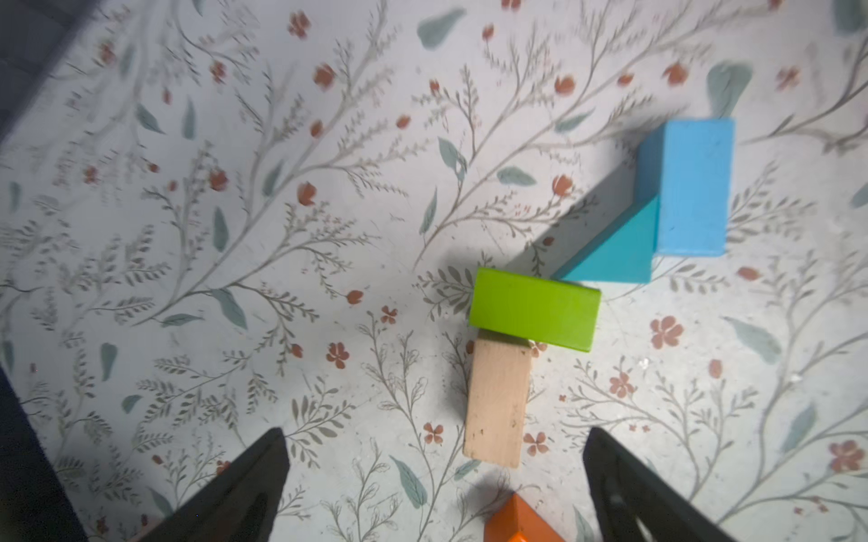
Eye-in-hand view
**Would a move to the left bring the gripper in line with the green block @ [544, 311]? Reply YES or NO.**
NO.

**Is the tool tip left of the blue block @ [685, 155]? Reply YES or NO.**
YES.

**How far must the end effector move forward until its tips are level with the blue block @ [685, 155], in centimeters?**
8.1 centimeters.

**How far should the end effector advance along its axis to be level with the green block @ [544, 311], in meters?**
0.061 meters.

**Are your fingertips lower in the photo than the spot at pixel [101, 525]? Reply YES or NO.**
NO.

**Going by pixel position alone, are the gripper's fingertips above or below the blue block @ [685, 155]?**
Below.

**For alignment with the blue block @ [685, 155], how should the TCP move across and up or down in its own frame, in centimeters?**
Right by 11.3 centimeters; up by 7.0 centimeters.

